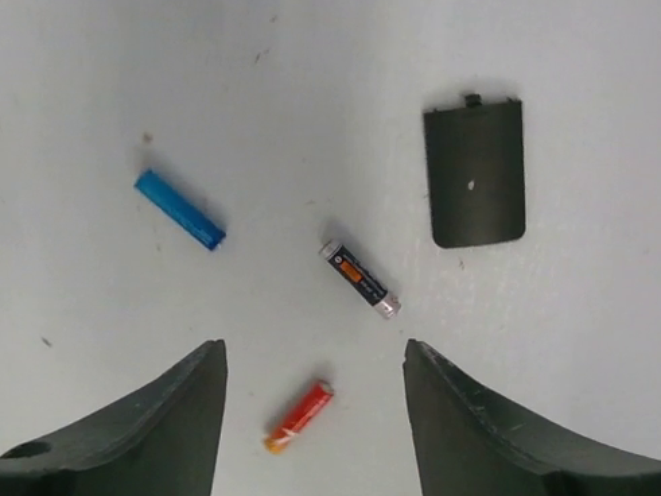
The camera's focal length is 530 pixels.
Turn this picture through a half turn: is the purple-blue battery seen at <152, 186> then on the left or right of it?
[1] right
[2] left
1
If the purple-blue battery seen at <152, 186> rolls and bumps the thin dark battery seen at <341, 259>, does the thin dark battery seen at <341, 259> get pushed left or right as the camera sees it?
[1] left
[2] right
2
